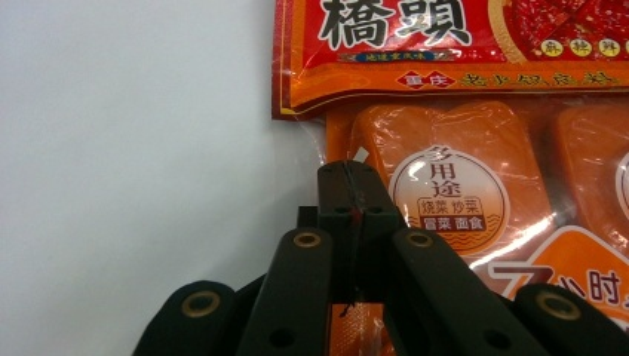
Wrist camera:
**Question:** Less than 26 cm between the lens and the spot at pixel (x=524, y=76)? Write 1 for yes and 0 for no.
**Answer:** 1

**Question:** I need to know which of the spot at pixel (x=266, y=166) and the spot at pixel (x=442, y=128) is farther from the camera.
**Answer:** The spot at pixel (x=266, y=166)

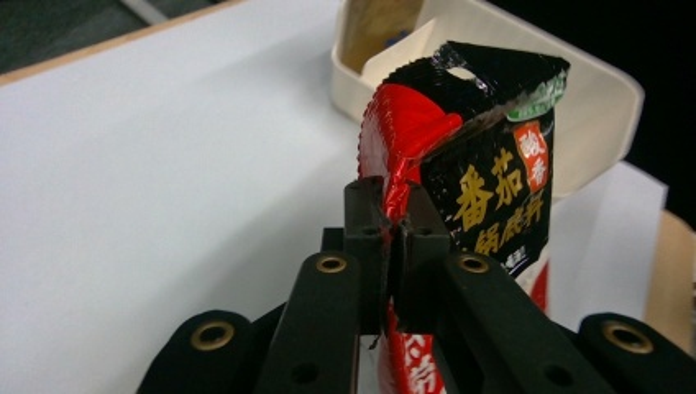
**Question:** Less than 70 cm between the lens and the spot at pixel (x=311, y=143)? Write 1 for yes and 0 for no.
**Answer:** 1

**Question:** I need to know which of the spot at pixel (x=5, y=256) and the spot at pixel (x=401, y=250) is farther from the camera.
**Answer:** The spot at pixel (x=5, y=256)

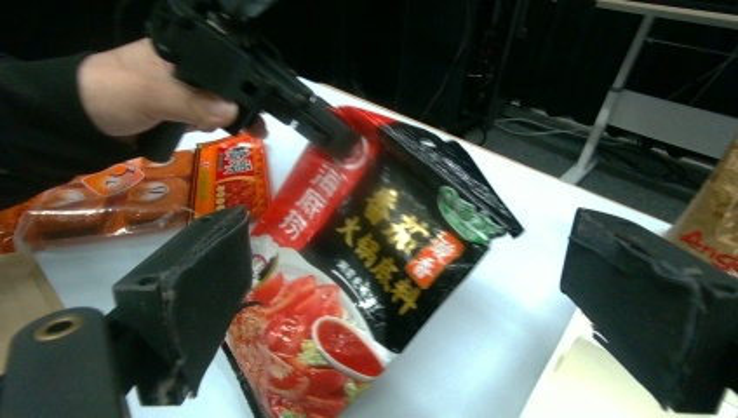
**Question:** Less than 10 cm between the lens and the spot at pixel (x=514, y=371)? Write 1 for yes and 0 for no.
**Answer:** 0

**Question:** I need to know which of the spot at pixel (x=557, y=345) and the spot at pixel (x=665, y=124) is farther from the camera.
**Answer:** The spot at pixel (x=665, y=124)

